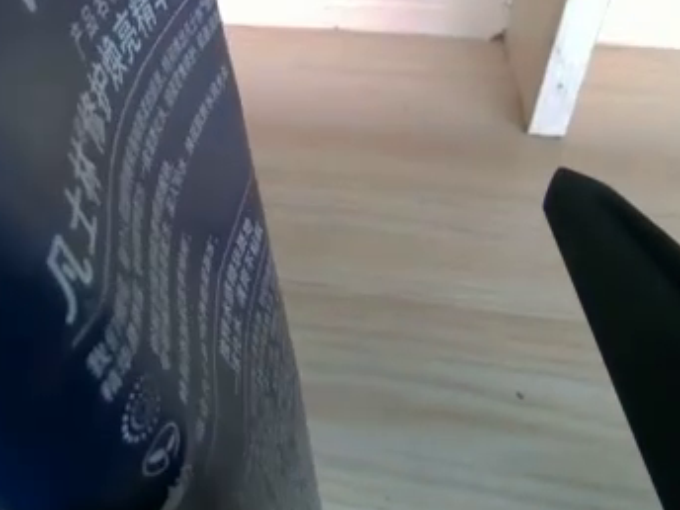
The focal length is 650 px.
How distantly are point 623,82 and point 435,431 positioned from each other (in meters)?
0.252

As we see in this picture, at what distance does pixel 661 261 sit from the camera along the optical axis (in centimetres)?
10.2

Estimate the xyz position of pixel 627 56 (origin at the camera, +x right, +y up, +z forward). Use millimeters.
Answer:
(166, 117, 398)

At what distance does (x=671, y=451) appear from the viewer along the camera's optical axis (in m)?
0.096

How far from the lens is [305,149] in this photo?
333 millimetres

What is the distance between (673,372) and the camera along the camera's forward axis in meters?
0.095

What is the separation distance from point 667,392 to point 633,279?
0.016m

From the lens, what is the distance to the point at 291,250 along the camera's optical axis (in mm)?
282

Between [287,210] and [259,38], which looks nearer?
[287,210]

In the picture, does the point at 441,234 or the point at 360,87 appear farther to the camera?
the point at 360,87

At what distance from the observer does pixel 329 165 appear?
0.325 meters

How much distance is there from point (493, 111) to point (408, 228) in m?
0.106

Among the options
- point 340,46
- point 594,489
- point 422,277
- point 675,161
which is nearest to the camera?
point 594,489

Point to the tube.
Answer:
[60, 202]

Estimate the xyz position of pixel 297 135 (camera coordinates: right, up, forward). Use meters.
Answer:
(-0.023, 0.063, 0.342)

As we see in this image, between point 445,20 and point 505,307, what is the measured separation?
0.760 ft

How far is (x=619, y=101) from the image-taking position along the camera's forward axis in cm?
36.4

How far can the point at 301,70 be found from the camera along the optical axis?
39.0 centimetres
